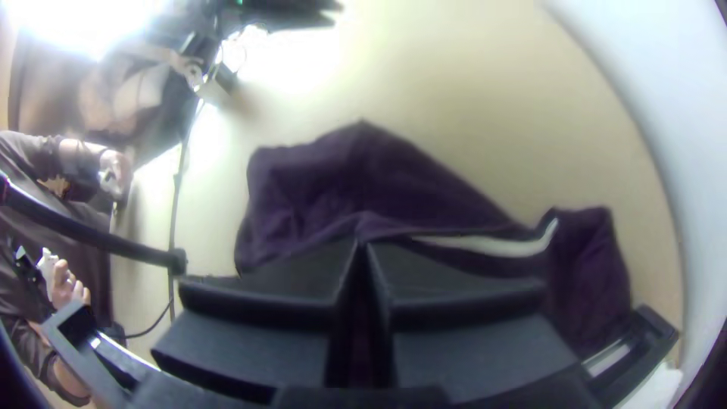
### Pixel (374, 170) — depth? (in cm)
Around 24.2 cm.

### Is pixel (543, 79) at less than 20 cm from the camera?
No.

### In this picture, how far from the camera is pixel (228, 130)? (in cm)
Around 40.9 cm.

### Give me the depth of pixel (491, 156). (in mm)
Around 266 mm.

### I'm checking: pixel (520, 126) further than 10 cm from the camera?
Yes.

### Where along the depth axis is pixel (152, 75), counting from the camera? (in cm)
Around 139.8 cm.

